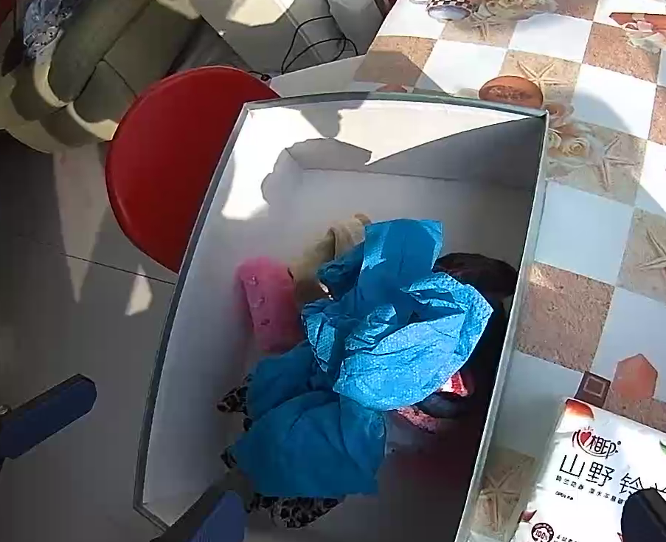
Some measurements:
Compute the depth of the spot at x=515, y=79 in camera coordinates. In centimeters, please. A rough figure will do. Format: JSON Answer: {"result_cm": 33}
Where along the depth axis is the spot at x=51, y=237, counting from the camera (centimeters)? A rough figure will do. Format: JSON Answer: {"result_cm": 157}
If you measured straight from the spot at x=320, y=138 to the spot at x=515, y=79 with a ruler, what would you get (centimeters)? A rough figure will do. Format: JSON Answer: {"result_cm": 17}
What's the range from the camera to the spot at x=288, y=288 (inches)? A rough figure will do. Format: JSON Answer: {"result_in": 12}
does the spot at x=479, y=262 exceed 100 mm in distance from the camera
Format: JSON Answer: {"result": true}
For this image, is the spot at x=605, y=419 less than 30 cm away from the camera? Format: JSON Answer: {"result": true}
